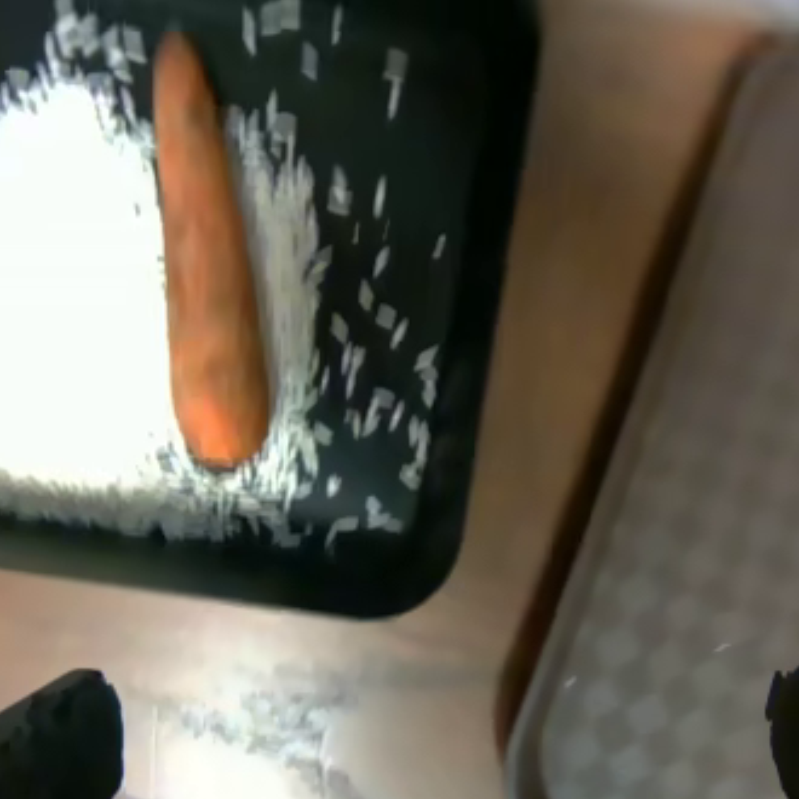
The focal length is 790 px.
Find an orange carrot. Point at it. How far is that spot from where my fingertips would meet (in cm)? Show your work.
Where the fingertips would meet: at (435, 707), depth: about 9.5 cm
Orange carrot: at (207, 248), depth: about 21.7 cm
Ahead = object depth - fingertip depth = 21.7 - 9.5 = 12.2 cm
Right of the fingertips: about -6.4 cm
Down from the fingertips: about -8.4 cm
Straight-line distance = sqrt(ahead^2 + right^2 + down^2) = sqrt(12.2^2 + (-6.4)^2 + (-8.4)^2) = 16.1 cm
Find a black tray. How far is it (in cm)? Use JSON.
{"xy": [475, 357], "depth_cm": 24.0}
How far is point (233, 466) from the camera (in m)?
0.225
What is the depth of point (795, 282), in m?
0.260
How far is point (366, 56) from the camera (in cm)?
24.4
